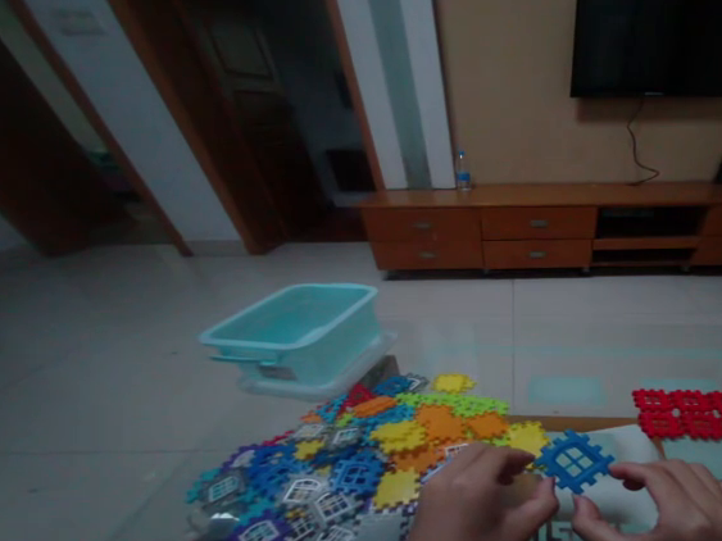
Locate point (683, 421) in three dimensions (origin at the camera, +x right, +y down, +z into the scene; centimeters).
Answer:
(41.0, 25.7, 38.7)

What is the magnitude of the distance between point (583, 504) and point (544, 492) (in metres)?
0.031

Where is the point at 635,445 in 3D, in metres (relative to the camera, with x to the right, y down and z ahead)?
(0.430, 0.375, 0.501)

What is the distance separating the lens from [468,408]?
0.525 metres

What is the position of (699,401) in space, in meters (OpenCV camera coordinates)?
(0.458, 0.234, 0.410)

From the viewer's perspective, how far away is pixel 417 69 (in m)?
1.908

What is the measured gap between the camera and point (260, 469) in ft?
1.698

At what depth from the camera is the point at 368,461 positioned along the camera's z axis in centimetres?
46.8

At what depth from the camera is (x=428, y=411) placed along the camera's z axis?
21.06 inches

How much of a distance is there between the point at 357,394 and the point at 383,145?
180.5 centimetres

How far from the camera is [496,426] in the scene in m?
0.473

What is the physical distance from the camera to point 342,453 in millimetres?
488

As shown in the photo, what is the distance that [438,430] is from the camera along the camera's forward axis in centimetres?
48.6

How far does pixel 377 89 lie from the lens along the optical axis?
2.011 meters
